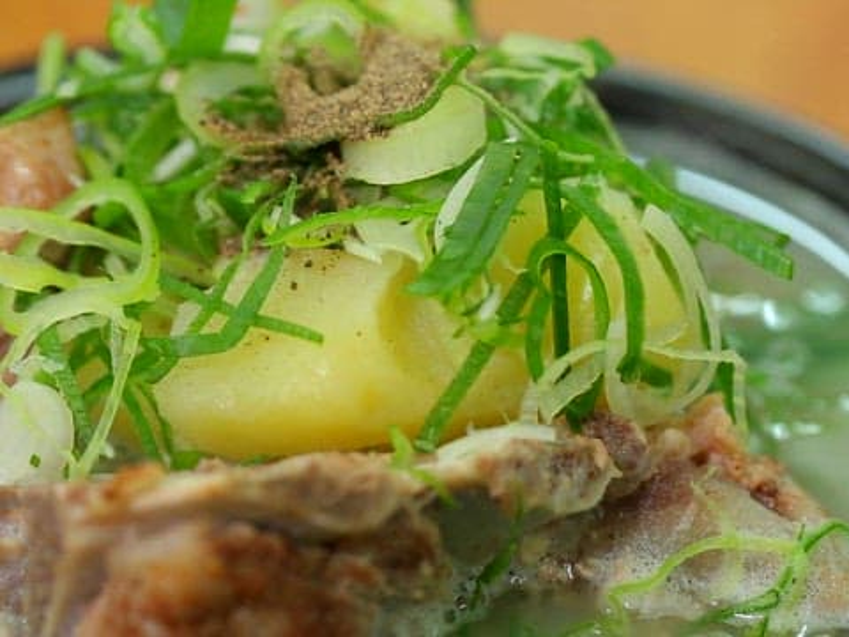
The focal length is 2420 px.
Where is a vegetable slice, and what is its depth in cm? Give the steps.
Pixel: (421, 142)
Opposite edges: (345, 174), (485, 115)
Size in the image = sqrt((485 - 345)^2 + (174 - 115)^2) = 152 px
Real size ≈ 2.1 cm
Distance = focal length * real size / size in the image = 2420 * 2.1 / 152 = 33.4 cm
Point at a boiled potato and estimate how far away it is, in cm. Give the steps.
Pixel: (379, 347)
Opposite edges: (167, 411), (660, 268)
Size in the image = sqrt((660 - 167)^2 + (411 - 268)^2) = 513 px
Real size ≈ 6.9 cm
Distance = focal length * real size / size in the image = 2420 * 6.9 / 513 = 32.5 cm
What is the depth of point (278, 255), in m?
0.327
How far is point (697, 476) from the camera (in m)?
0.336
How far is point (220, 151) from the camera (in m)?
0.361
